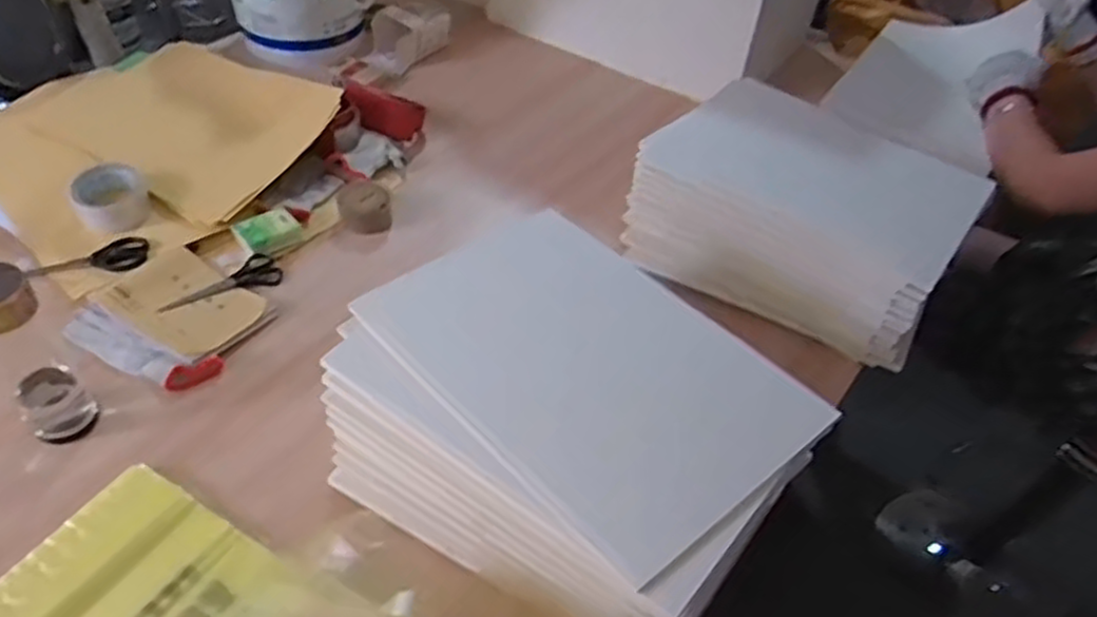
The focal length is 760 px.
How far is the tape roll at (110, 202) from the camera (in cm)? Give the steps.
Edges: (69, 197), (149, 197)
Physical span parallel to the image plane ≈ 10.4 cm
Apparent span = 149 − 69 = 80 px
Depth = focal length × physical span / apparent span = 760 × 10.4 / 80 = 98.8 cm
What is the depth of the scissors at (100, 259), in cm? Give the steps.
Edges: (30, 278), (146, 238)
Physical span parallel to the image plane ≈ 15.5 cm
Apparent span = √((146 − 30)² + (278 − 238)²) = 123 px
Depth = focal length × physical span / apparent span = 760 × 15.5 / 123 = 95.8 cm
